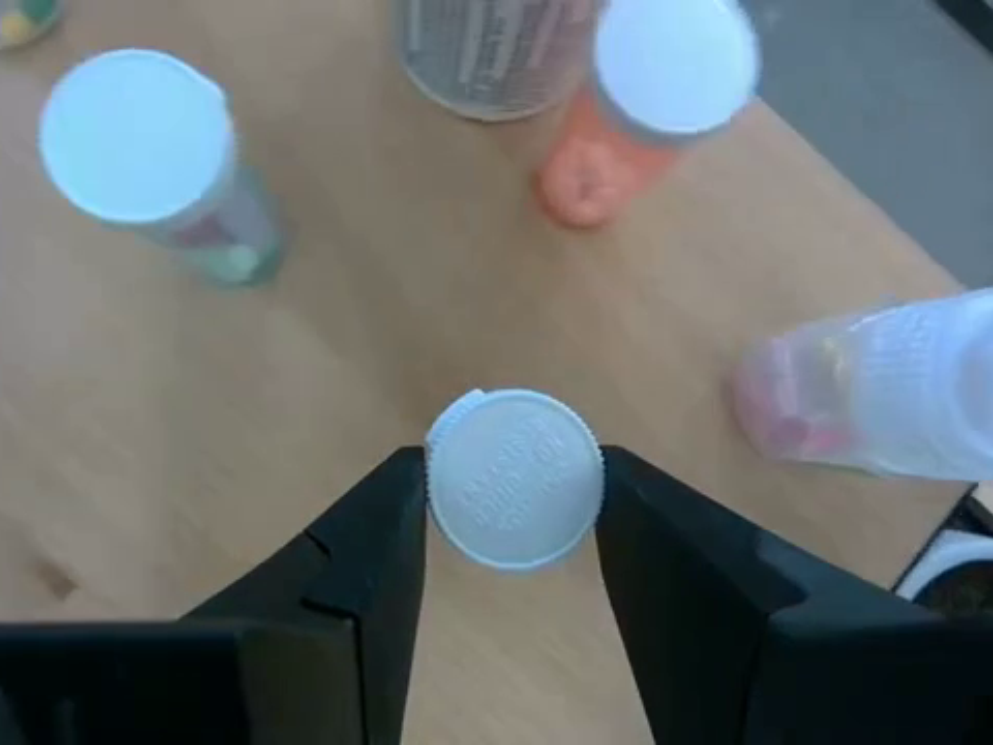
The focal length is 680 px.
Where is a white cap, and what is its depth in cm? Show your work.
Position in the image: (514, 445)
Edge pixels: (516, 390), (516, 570)
Apparent size = 570 - 390 = 180 px
Real size ≈ 2.7 cm
Distance from the camera = focal length * real size / apparent size = 680 * 2.7 / 180 = 10.2 cm
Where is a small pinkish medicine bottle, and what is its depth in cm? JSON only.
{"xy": [669, 85], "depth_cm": 10.5}
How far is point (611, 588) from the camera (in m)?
0.10
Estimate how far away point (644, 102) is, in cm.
10.4
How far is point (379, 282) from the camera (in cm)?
16.0
